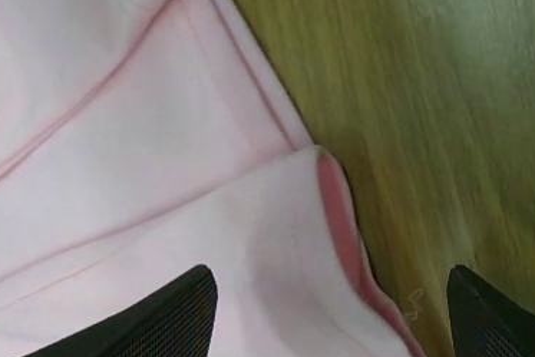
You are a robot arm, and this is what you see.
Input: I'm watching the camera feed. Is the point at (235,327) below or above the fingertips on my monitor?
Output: below
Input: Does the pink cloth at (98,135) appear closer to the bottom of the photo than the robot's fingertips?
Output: no
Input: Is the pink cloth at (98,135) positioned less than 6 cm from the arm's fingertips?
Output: no
